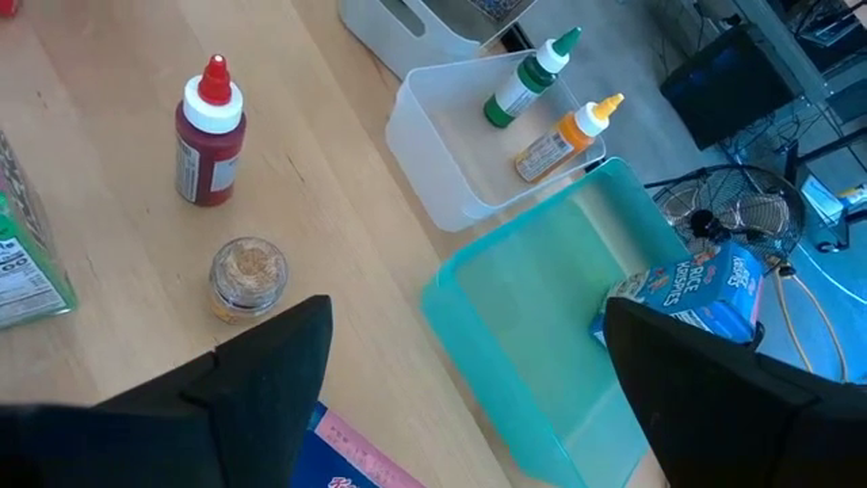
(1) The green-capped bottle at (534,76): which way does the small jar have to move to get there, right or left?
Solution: right
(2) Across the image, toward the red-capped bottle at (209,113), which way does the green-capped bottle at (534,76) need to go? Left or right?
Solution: left
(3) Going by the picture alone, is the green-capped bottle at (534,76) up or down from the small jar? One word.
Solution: up
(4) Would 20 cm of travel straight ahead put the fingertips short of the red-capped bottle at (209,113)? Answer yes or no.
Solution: No
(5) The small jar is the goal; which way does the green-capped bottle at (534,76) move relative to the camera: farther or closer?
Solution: closer
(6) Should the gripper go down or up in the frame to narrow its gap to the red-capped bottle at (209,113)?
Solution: up
